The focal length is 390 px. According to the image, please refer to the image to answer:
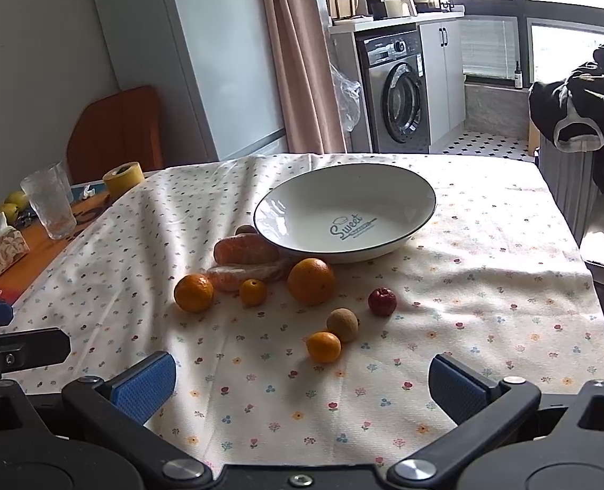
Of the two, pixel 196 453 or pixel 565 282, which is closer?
pixel 196 453

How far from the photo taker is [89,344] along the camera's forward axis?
0.368 meters

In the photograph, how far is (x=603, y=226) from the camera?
0.832m

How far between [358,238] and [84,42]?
1.437 metres

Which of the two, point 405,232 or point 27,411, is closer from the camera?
point 27,411

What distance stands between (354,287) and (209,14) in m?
1.078

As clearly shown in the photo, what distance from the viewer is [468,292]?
33.4 centimetres

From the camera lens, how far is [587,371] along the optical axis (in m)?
0.231

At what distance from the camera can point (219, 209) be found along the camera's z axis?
56.8cm

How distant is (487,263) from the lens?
0.357 metres

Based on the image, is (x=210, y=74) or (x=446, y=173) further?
(x=210, y=74)

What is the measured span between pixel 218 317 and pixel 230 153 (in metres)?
0.981

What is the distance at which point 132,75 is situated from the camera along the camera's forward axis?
4.217ft

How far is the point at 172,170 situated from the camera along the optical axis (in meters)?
0.784

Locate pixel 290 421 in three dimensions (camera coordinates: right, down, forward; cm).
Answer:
(-0.8, 12.6, 26.3)

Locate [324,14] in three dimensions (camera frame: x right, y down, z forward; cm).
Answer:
(8.9, -91.0, 136.5)

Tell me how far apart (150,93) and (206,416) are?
1231mm
